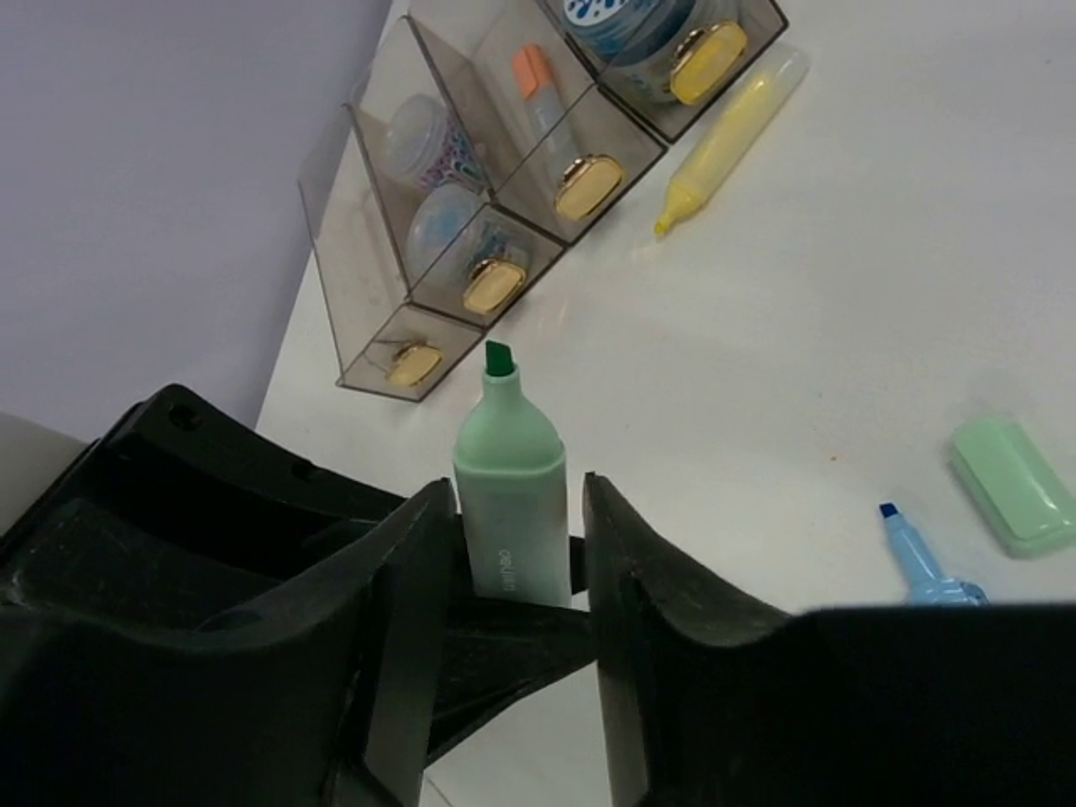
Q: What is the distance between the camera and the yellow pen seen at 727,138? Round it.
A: Depth: 32 centimeters.
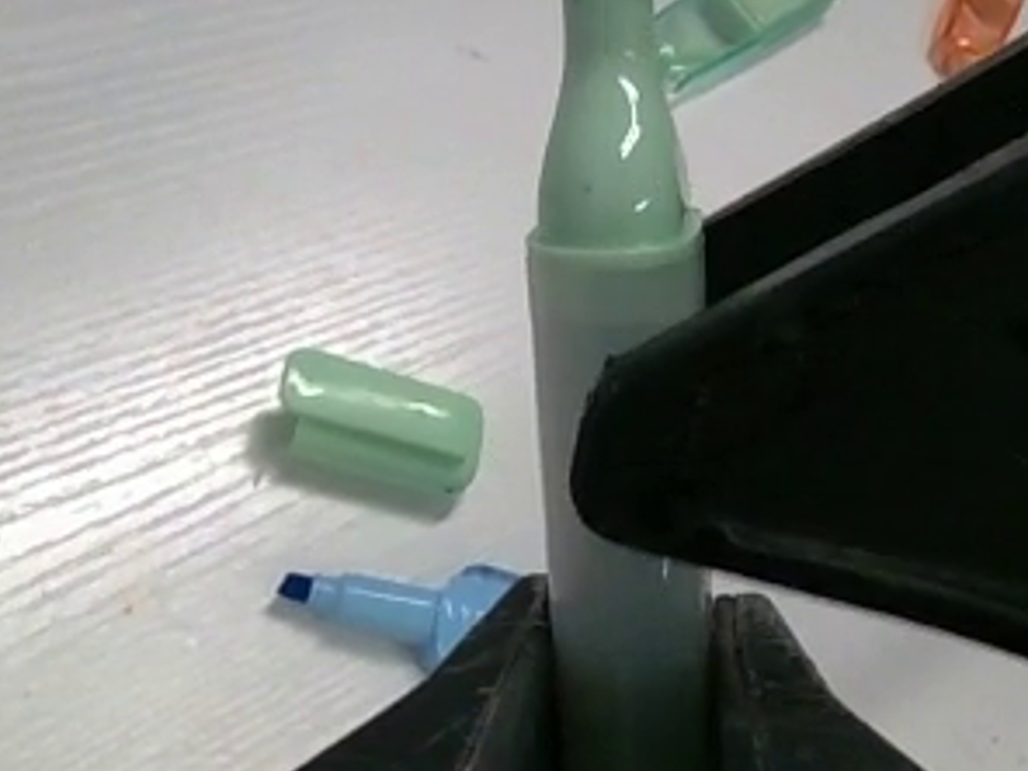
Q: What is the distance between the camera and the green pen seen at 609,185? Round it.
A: Depth: 11 centimeters.
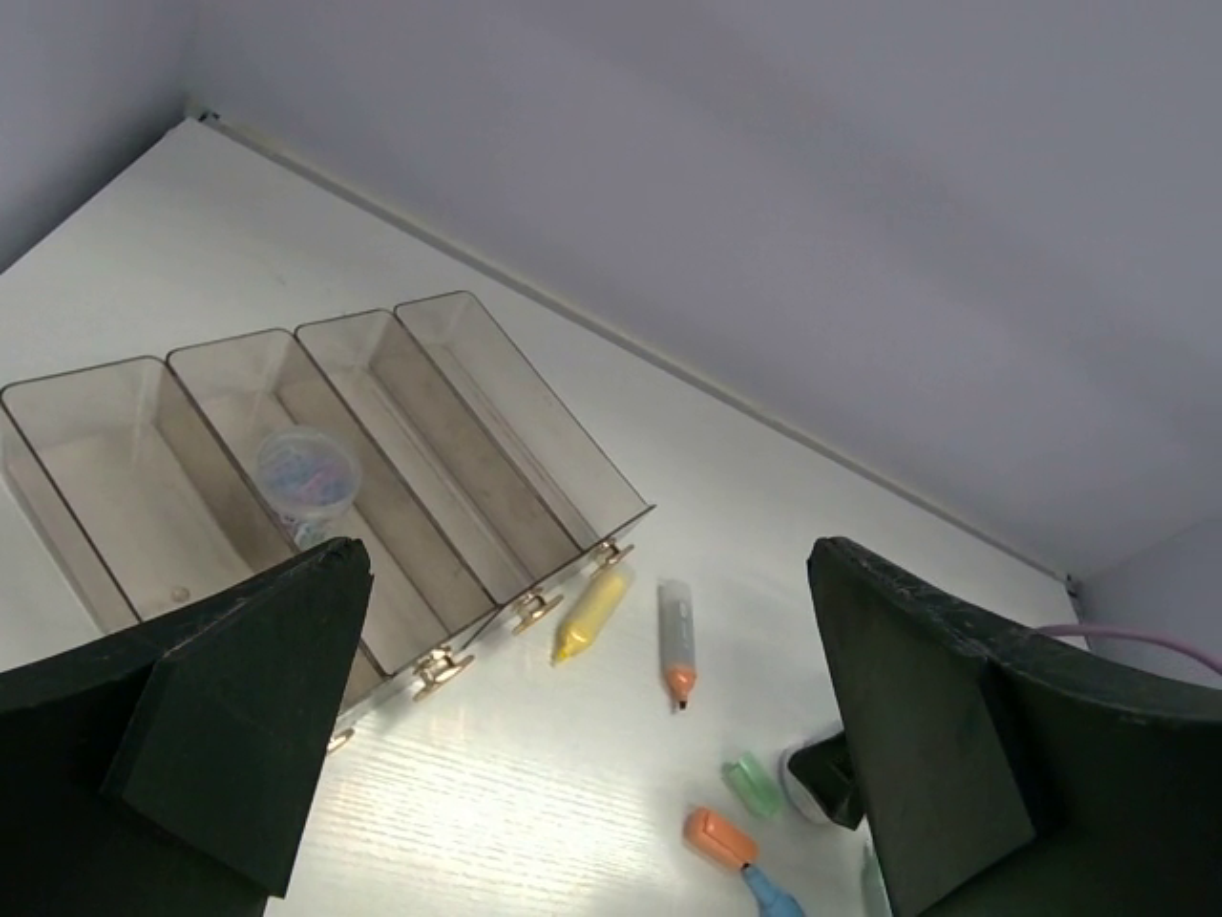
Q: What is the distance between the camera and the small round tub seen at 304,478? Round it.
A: Depth: 42 centimeters.
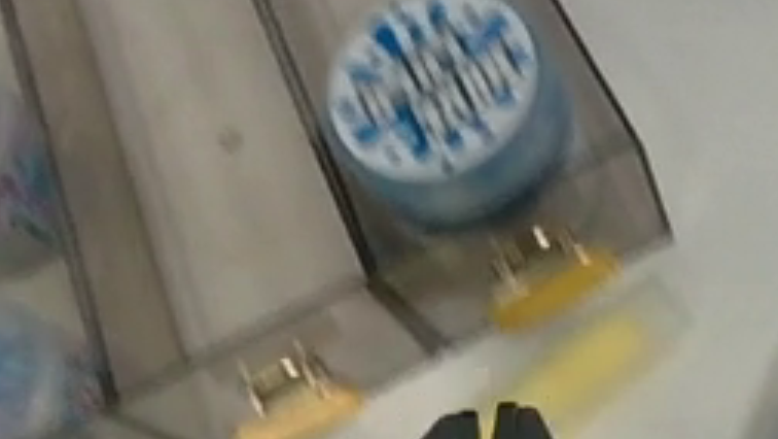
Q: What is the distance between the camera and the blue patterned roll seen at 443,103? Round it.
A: Depth: 32 centimeters.
